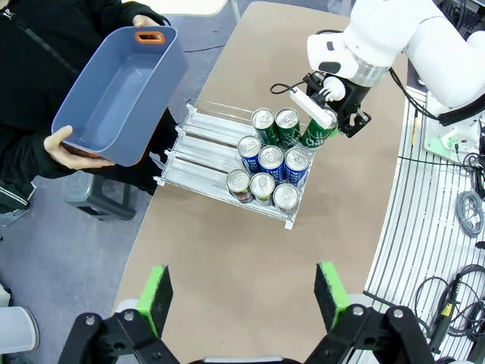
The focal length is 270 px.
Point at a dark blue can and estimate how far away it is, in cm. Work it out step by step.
Location: (271, 159)
Edge pixels: (270, 145), (272, 176)
Apparent size = √((272 − 270)² + (176 − 145)²) = 31 px
True size ≈ 6.3 cm
Distance = focal length × true size / apparent size = 270 × 6.3 / 31 = 54.9 cm
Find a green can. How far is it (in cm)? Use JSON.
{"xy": [286, 117], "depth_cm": 56.5}
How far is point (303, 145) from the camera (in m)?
0.610
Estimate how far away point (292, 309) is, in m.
0.594
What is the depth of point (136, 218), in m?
1.674
